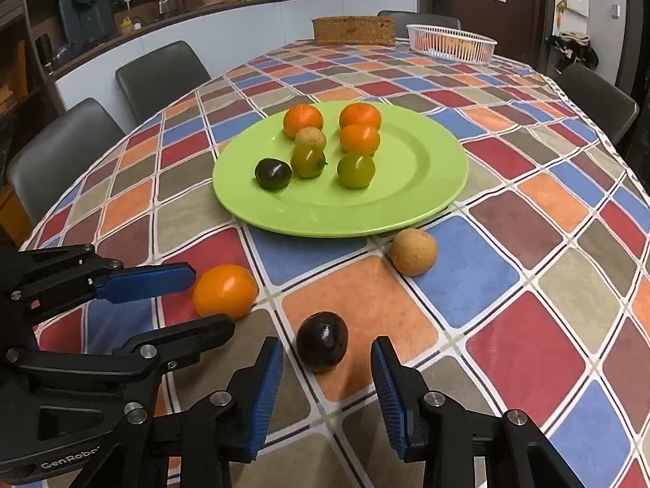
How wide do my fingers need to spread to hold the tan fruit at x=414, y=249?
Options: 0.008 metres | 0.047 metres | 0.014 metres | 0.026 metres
0.026 metres
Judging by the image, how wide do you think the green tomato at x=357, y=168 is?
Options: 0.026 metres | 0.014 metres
0.026 metres
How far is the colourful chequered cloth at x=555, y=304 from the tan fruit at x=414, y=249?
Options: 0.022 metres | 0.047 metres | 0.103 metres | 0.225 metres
0.103 metres
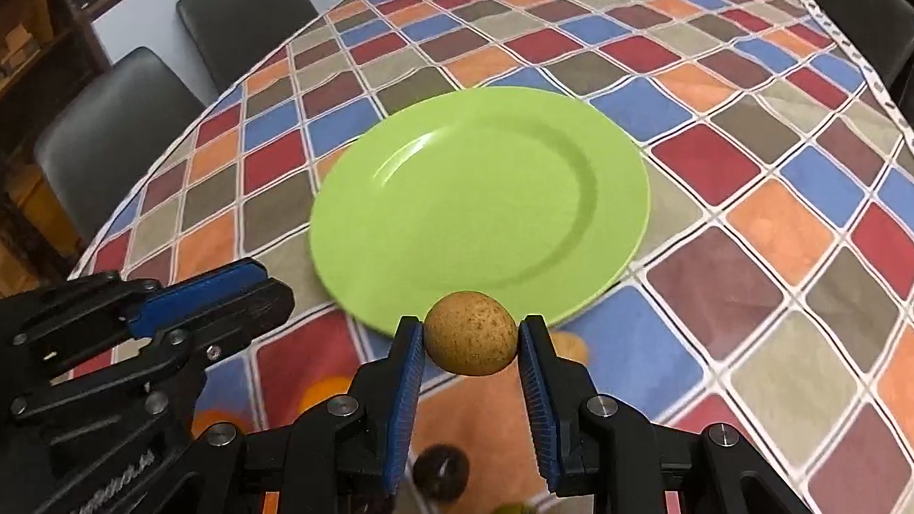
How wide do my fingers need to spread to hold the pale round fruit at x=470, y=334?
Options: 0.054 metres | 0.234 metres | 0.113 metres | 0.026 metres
0.026 metres
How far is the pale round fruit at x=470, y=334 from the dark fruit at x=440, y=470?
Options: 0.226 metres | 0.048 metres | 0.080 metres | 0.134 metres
0.080 metres
